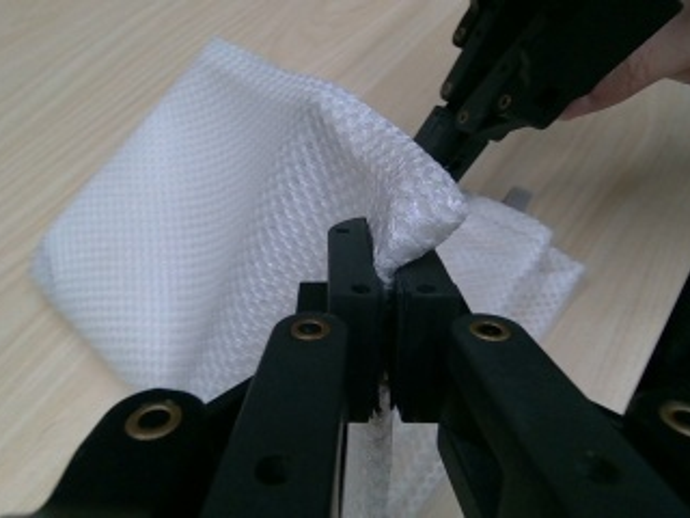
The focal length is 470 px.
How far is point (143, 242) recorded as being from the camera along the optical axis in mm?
210

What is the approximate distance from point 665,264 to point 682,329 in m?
0.038

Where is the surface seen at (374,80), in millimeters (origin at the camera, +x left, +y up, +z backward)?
(-18, 107, -282)

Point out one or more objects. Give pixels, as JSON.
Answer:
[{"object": "cloth", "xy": [240, 203]}]

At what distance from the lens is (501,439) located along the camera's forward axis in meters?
0.058

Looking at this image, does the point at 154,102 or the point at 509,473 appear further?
the point at 154,102

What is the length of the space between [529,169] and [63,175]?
0.249 m

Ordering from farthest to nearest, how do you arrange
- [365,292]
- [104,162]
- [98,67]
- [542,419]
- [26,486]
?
[98,67] → [104,162] → [26,486] → [365,292] → [542,419]

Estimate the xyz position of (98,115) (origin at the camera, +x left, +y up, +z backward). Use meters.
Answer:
(0.146, 0.085, -0.273)

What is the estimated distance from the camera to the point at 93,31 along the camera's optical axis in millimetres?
314

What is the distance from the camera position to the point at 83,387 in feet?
0.639

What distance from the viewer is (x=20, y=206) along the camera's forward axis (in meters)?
0.241

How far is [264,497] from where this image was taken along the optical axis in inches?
1.85

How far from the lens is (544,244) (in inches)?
7.95

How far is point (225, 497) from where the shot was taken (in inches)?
1.85

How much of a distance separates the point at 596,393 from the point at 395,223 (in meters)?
0.146

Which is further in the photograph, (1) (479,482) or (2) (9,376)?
(2) (9,376)

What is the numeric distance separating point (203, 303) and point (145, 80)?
170mm
